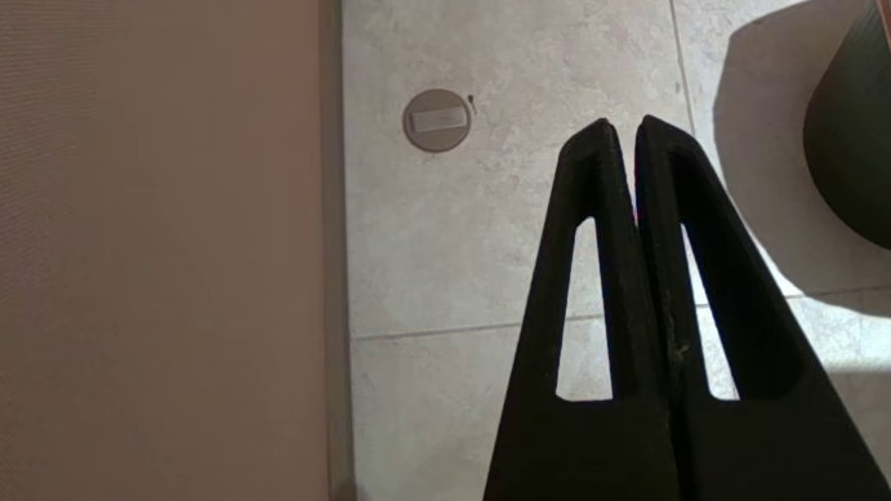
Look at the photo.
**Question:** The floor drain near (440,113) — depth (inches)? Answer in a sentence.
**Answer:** From the viewpoint of this photo, the floor drain near (440,113) is 28.8 inches away.

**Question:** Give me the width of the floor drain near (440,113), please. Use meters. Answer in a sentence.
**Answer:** Width-wise, the floor drain near (440,113) comes in at 0.057 meters.

